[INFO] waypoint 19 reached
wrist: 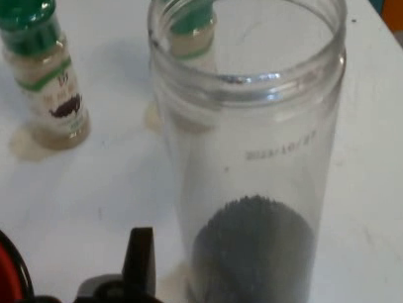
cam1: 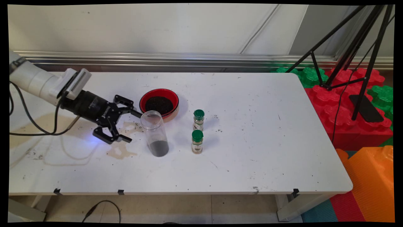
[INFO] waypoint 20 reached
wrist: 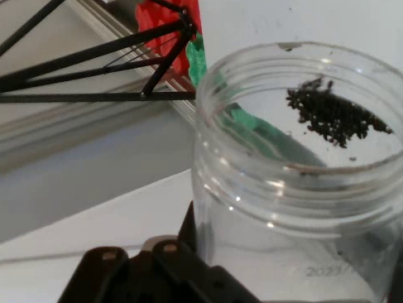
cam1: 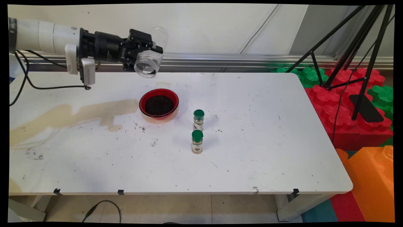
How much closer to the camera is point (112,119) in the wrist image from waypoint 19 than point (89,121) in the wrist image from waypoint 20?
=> 0.736 metres
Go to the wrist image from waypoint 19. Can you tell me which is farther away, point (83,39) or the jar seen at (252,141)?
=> point (83,39)
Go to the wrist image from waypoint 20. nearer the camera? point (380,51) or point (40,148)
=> point (380,51)
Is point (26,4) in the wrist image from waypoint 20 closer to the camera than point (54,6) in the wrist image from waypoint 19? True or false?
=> false
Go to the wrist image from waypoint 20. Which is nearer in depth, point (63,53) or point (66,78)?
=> point (66,78)
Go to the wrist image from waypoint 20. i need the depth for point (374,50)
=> 0.501 metres
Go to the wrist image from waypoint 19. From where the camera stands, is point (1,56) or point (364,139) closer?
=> point (364,139)
